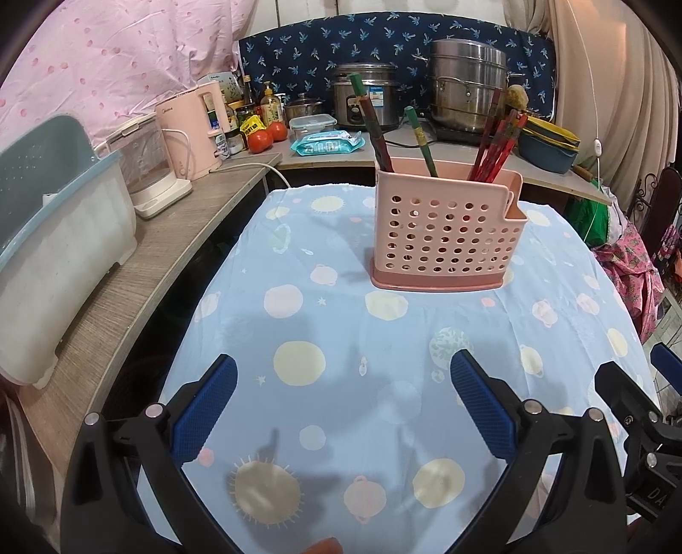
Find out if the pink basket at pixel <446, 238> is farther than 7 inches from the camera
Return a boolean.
True
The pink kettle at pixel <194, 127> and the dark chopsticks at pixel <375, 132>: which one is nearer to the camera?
The dark chopsticks, I think.
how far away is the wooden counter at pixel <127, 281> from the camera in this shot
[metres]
It's roughly 0.302 metres from the lens.
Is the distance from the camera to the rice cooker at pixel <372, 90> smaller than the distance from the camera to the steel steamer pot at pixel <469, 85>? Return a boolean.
False
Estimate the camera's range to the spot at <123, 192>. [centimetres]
It's roughly 30.1 centimetres from the lens.
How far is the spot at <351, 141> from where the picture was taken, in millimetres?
I'd estimate 664 millimetres.
